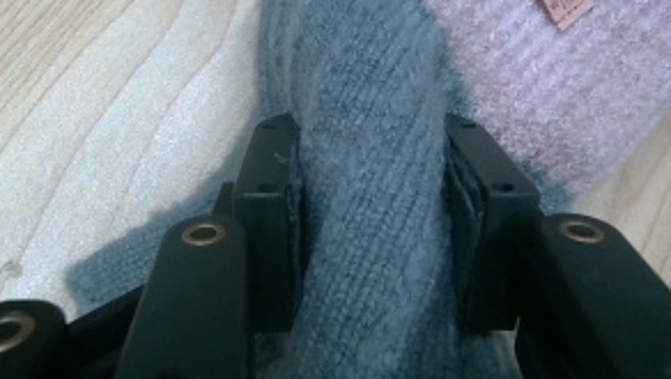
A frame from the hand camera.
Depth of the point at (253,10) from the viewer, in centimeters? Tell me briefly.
Around 13.3 centimetres.
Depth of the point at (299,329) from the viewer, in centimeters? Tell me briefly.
Around 8.0 centimetres.
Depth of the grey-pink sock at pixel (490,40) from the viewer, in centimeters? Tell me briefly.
Around 10.8 centimetres.
